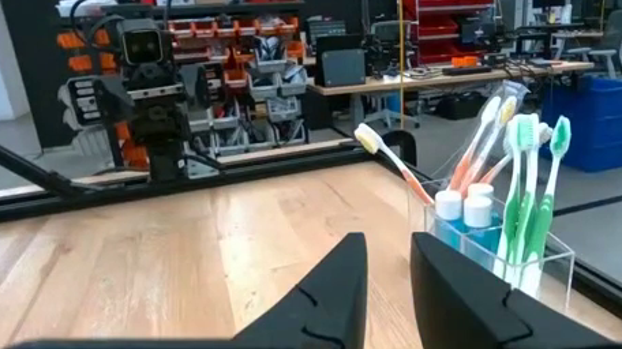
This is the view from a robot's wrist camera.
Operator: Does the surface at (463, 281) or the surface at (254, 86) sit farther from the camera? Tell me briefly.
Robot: The surface at (254, 86) lies farther out.
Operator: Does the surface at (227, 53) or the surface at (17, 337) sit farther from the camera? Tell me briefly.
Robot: The surface at (227, 53) lies farther out.
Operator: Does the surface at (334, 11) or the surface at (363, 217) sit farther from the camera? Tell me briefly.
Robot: The surface at (334, 11) lies farther out.
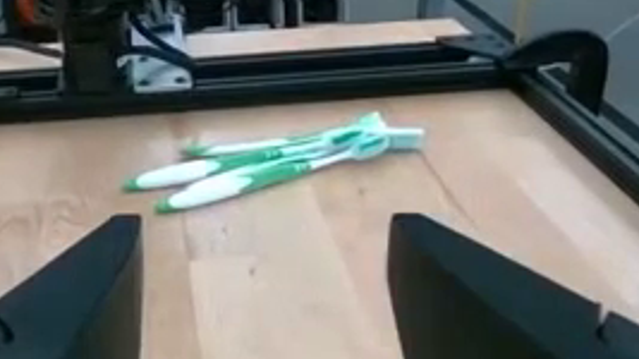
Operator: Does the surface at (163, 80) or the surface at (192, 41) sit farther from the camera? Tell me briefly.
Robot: The surface at (192, 41) lies farther out.
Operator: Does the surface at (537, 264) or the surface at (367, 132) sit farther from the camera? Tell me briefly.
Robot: The surface at (367, 132) lies farther out.
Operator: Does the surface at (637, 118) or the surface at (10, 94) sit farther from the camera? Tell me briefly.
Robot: The surface at (637, 118) lies farther out.
